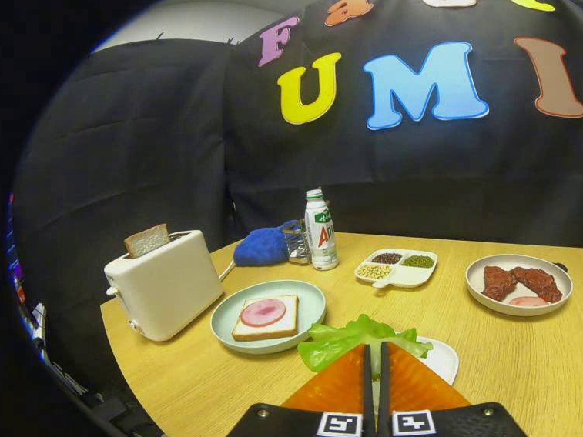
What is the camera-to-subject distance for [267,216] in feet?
3.701

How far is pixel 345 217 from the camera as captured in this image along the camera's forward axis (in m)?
0.822

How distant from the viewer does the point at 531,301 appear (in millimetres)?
227

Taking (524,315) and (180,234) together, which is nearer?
(524,315)

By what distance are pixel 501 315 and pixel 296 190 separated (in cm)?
82.1

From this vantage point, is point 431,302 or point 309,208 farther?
point 309,208

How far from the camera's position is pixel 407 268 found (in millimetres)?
458

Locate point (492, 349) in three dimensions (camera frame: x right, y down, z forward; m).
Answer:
(0.229, 0.183, 0.190)

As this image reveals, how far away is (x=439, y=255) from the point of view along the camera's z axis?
0.508 metres

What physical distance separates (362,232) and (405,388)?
2.424ft

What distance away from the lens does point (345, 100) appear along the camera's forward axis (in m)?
0.732

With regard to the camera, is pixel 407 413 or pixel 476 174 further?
pixel 476 174

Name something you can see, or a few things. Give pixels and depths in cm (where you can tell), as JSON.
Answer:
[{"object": "greens", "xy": [360, 338]}, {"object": "white tray", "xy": [443, 358], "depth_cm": 20.6}, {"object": "pale plate", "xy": [309, 298], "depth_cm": 42.0}, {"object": "toaster", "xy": [164, 285], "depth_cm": 39.8}, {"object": "slice", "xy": [147, 241]}, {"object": "bread", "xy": [266, 317], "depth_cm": 36.2}]

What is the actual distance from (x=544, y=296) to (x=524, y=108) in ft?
1.672

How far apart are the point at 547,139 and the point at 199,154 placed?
4.551 ft

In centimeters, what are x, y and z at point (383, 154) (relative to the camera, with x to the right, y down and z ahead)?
(24.9, -21.8, 67.2)

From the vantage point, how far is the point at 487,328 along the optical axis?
23.2 cm

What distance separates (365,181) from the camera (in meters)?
0.737
